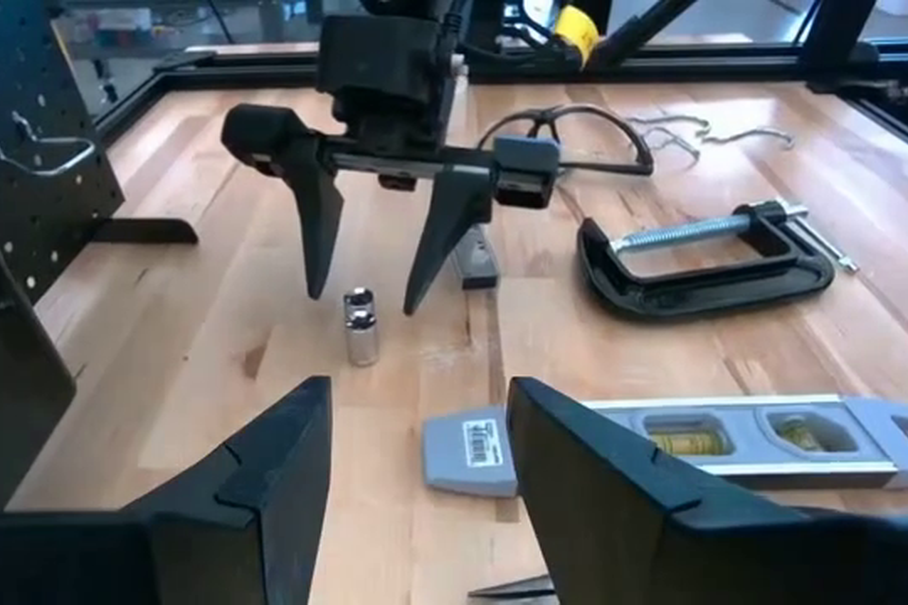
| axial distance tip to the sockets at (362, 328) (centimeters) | 16.9 |
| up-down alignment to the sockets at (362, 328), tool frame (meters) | down 0.053 |
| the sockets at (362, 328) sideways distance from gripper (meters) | left 0.022 |
